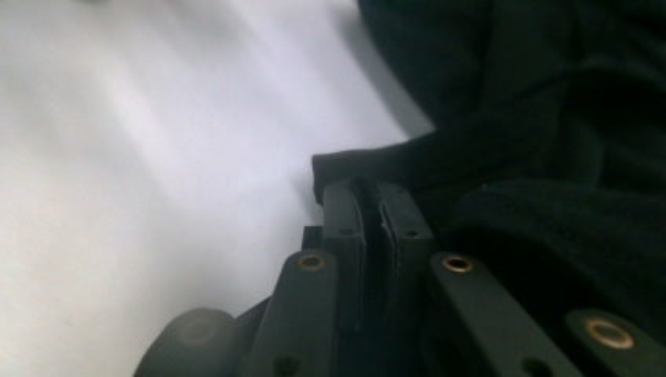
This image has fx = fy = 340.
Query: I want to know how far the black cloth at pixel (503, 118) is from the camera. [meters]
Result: The depth is 0.104 meters.
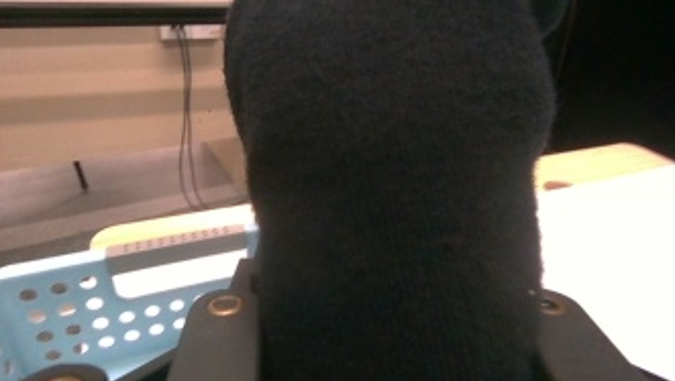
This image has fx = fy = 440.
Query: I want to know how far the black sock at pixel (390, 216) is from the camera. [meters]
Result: The depth is 0.059 meters.
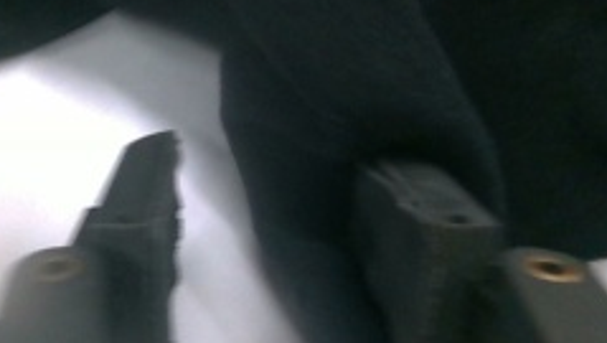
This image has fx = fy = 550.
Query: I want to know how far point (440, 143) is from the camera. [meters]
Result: The depth is 0.098 meters.
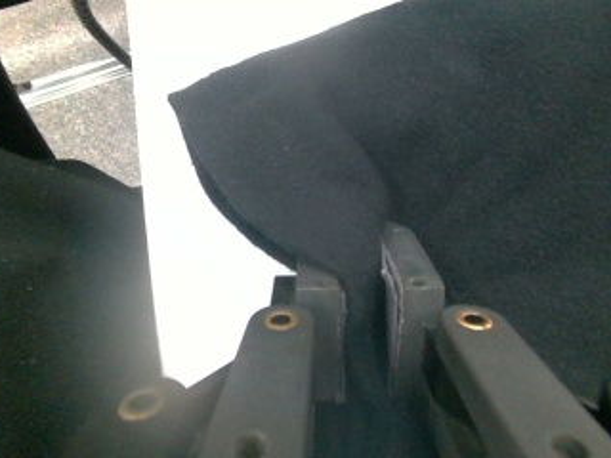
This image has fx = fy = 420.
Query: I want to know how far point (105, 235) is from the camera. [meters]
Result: The depth is 0.217 meters.
